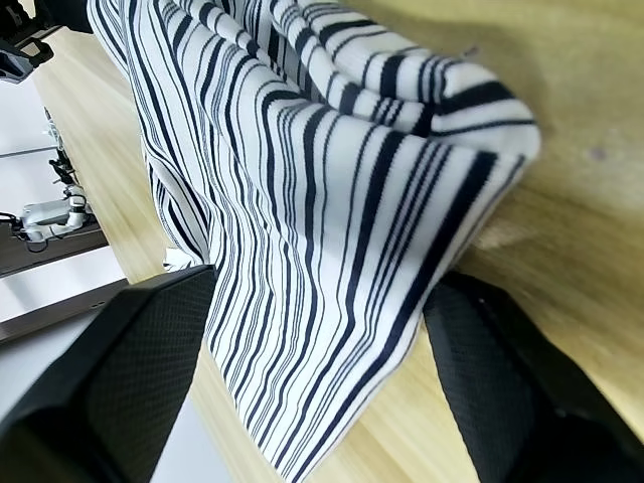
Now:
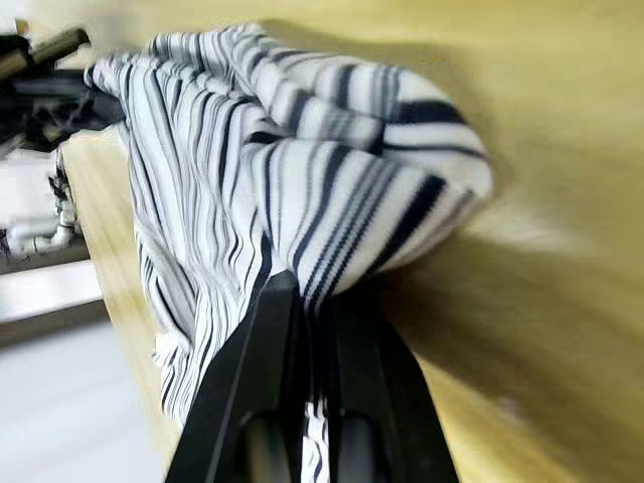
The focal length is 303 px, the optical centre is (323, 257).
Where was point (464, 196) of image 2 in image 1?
moved
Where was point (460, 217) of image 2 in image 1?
moved
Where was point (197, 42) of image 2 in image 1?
out of view
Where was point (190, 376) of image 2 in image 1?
hidden
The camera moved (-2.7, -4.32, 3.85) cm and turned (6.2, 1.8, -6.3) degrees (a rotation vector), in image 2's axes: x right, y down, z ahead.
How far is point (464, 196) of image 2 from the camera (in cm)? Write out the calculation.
Same point in image 1: it moved, so can't triangulate
Depth ≈ 6.2 cm
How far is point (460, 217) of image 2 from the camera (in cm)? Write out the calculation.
Same point in image 1: it moved, so can't triangulate
Depth ≈ 6.4 cm
